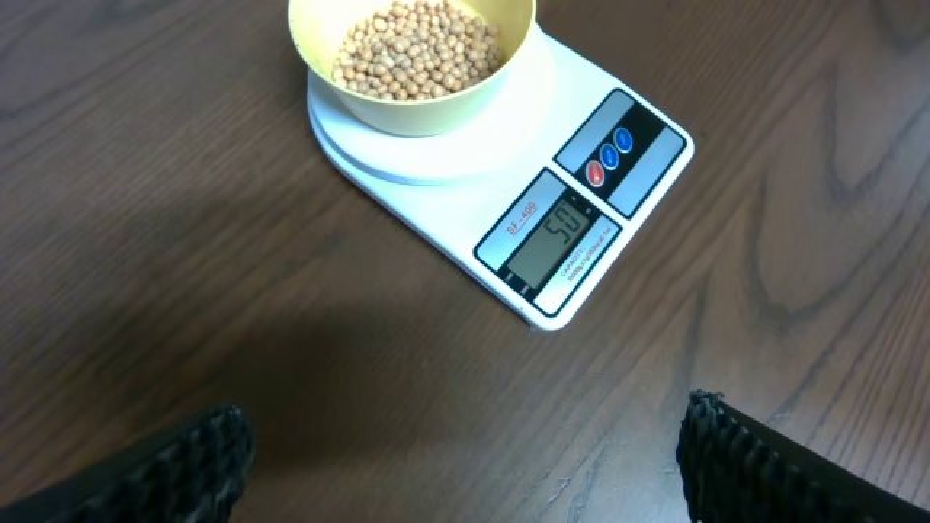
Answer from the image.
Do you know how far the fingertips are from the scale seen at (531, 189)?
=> 18.4 cm
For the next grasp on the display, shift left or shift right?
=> right
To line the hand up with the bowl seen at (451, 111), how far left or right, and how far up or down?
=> 0.7 cm to the left, 3.9 cm up
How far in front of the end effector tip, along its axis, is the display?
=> 16.8 cm
